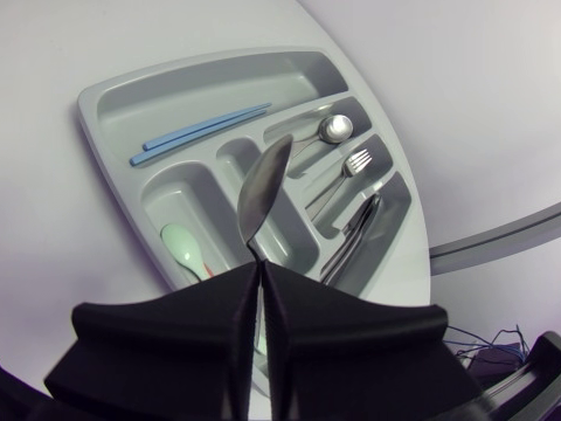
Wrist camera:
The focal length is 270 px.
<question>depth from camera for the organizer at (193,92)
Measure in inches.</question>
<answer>9.5 inches</answer>
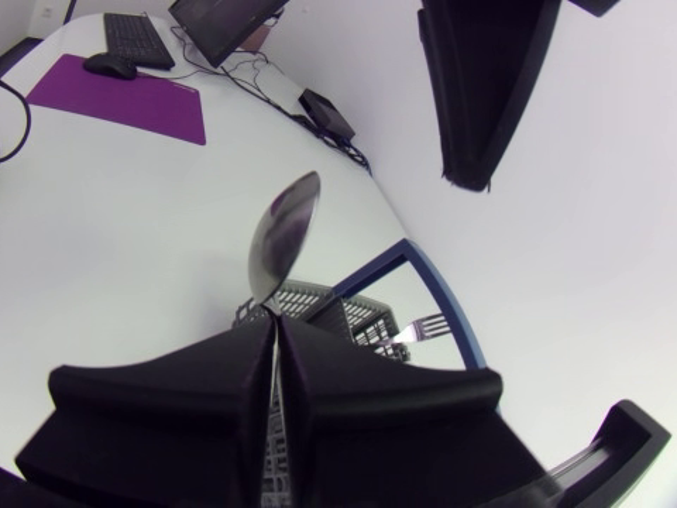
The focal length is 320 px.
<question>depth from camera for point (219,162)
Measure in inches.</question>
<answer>20.1 inches</answer>
